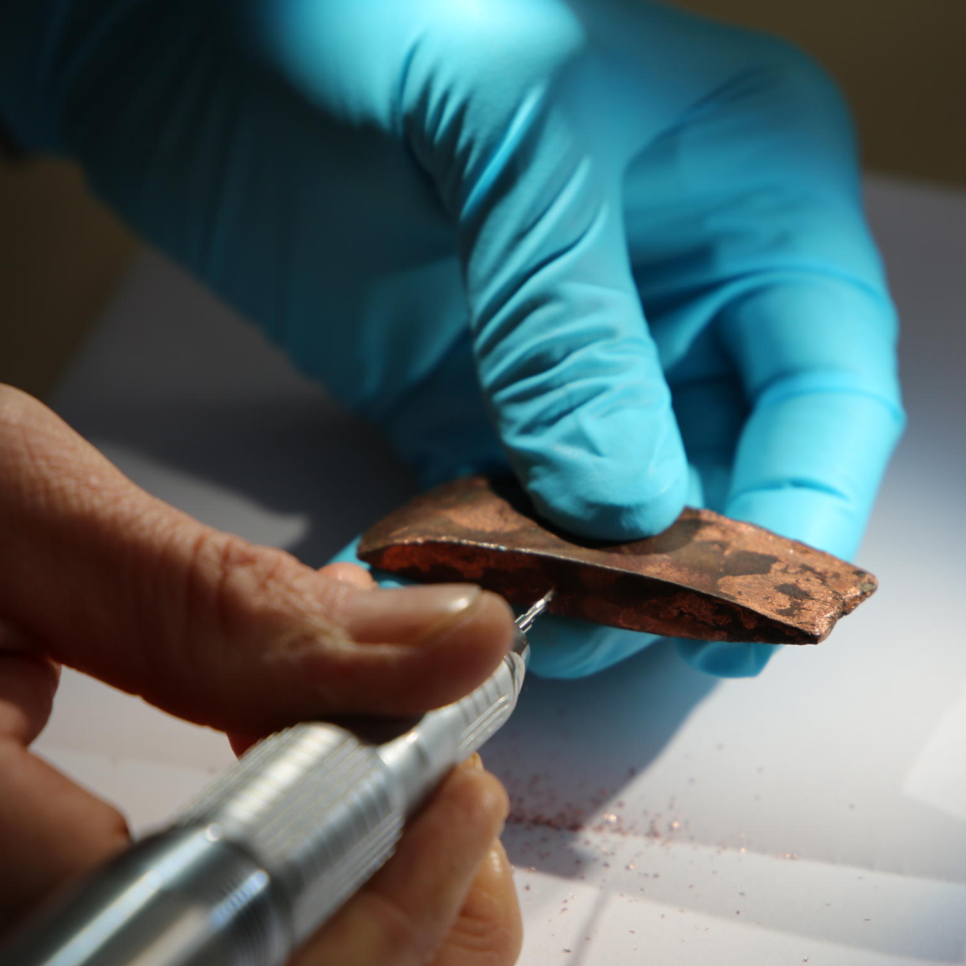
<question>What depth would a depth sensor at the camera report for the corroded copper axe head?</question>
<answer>21.1 cm</answer>
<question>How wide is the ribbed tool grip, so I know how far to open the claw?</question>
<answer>2.0 cm</answer>
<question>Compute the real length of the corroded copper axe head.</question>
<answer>7.6 cm</answer>
